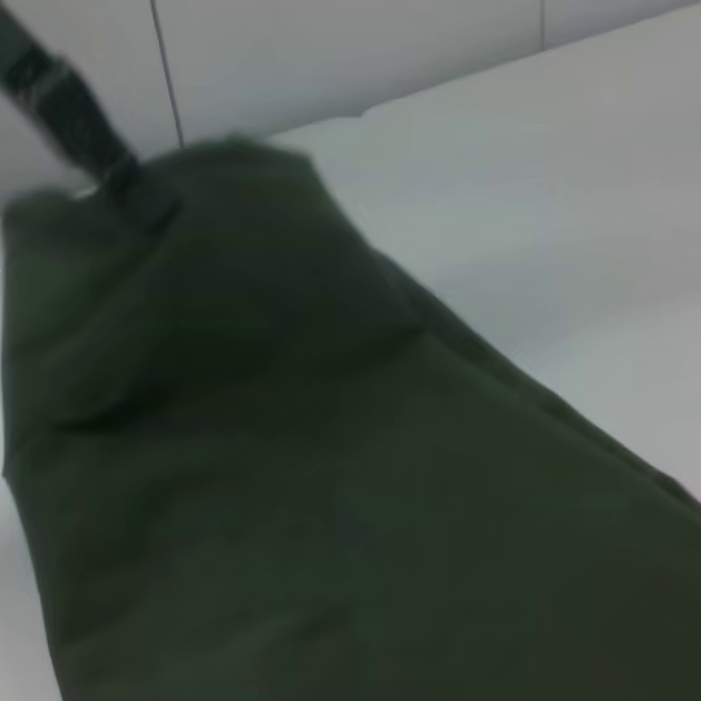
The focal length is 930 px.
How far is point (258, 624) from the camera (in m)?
0.328
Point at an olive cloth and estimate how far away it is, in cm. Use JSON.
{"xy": [315, 524], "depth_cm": 36.6}
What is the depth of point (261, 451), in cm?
40.6
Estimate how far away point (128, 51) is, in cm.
76.0
